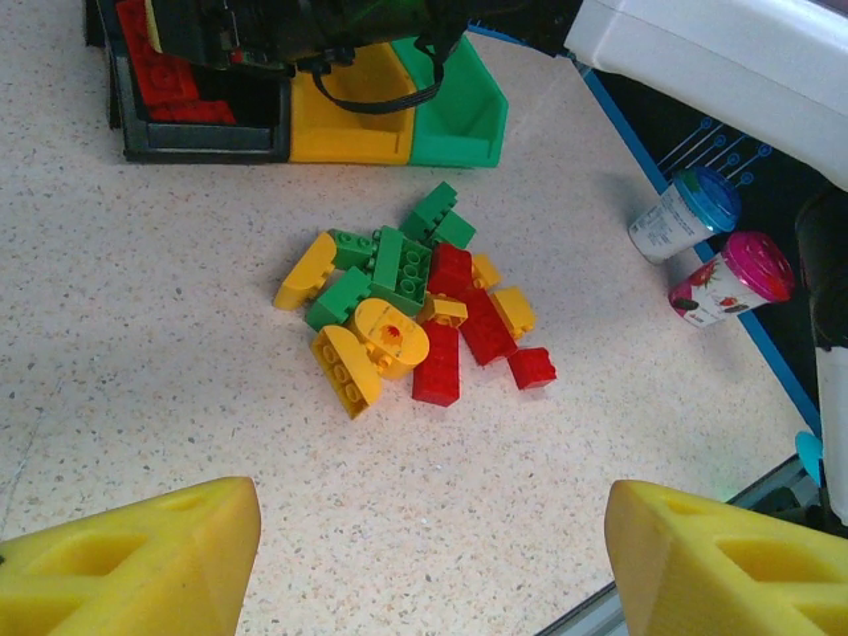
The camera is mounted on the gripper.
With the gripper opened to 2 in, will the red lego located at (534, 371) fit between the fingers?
yes

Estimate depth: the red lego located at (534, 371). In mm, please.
450 mm

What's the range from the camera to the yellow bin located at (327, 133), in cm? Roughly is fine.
44 cm

